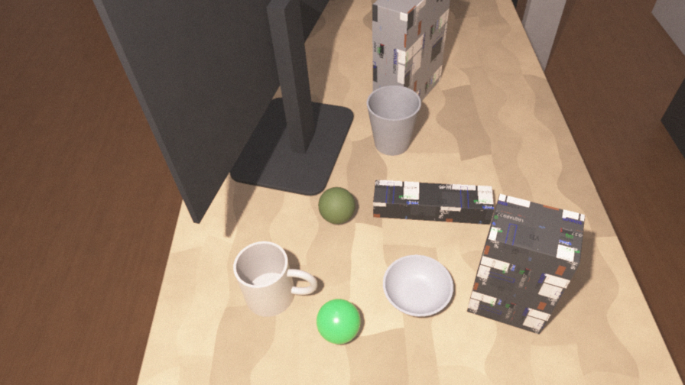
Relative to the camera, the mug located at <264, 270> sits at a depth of 0.72 m.
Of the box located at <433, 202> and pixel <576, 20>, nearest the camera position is the box located at <433, 202>.
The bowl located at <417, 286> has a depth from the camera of 0.70 m.
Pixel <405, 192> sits 0.77 m from the camera.
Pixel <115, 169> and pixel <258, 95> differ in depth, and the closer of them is pixel <258, 95>.
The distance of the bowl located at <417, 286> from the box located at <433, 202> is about 0.13 m.
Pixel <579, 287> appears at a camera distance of 0.69 m.
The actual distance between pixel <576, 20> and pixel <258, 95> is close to 2.04 m.
